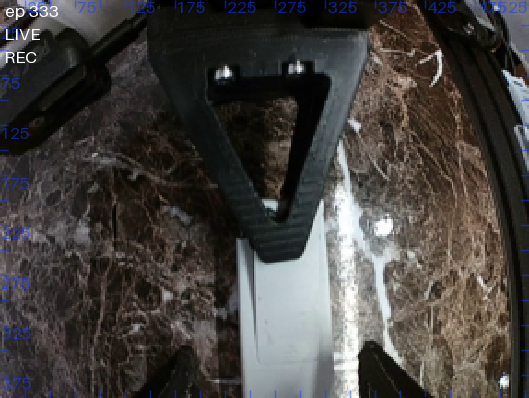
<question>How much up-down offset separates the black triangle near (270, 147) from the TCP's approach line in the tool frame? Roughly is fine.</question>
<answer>Offset is 50 millimeters up.</answer>
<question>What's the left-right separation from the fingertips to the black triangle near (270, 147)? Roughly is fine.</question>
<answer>Best guess: 3 millimeters left.</answer>
